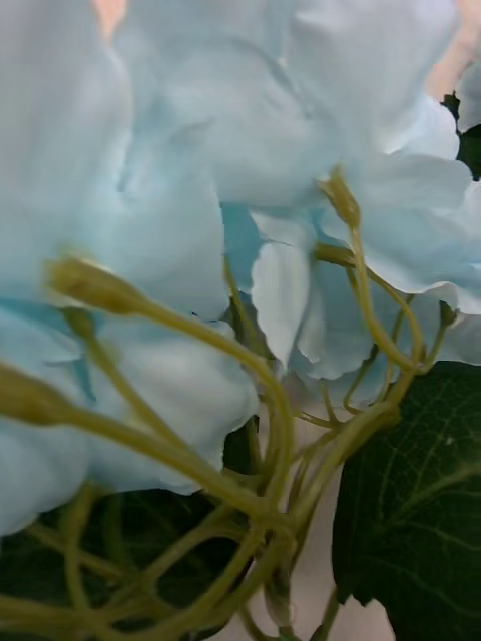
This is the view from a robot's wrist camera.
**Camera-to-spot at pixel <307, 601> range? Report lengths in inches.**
4.7

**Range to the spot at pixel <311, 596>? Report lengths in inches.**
4.7

